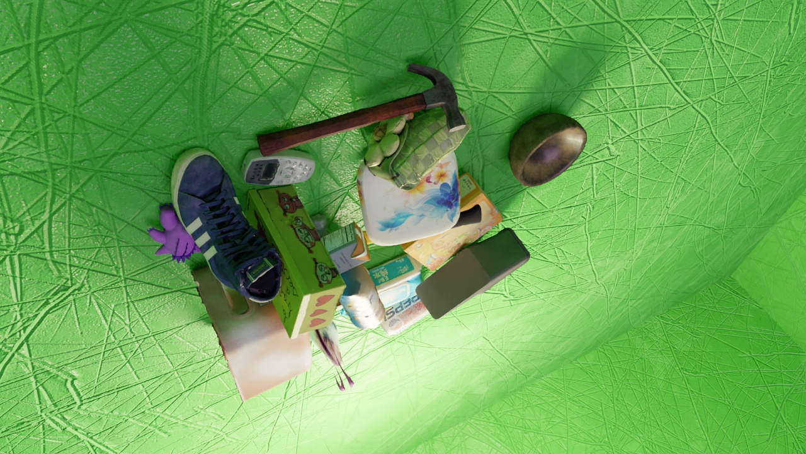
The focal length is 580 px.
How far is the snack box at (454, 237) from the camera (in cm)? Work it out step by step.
Opposite edges: (408, 255), (485, 195)
True size across the view ≈ 20.4 cm
Size in pixels = √((485 - 408)² + (255 - 195)²) = 98 px
Distance from the camera = focal length · true size / size in pixels = 580 · 20.4 / 98 = 120.7 cm
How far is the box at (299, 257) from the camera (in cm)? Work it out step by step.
Opposite edges: (269, 188), (322, 327)
True size across the view ≈ 23.8 cm
Size in pixels = √((322 - 269)² + (327 - 188)²) = 149 px
Distance from the camera = focal length · true size / size in pixels = 580 · 23.8 / 149 = 92.6 cm
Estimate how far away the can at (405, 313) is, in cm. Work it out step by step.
Opposite edges: (382, 328), (423, 303)
True size across the view ≈ 11.9 cm
Size in pixels = √((423 - 382)² + (328 - 303)²) = 48 px
Distance from the camera = focal length · true size / size in pixels = 580 · 11.9 / 48 = 143.8 cm
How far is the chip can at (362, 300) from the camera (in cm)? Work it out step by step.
Opposite edges: (348, 270), (374, 328)
True size across the view ≈ 12.5 cm
Size in pixels = √((374 - 348)² + (328 - 270)²) = 64 px
Distance from the camera = focal length · true size / size in pixels = 580 · 12.5 / 64 = 113.3 cm
